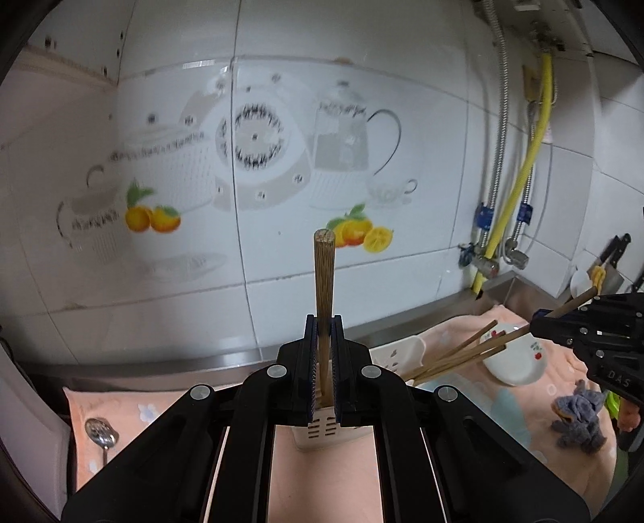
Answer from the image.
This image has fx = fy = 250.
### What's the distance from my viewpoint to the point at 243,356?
roughly 314 millimeters

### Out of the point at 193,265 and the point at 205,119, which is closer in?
the point at 205,119

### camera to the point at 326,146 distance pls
roughly 246 millimeters

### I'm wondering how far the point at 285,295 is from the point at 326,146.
roughly 186 millimeters

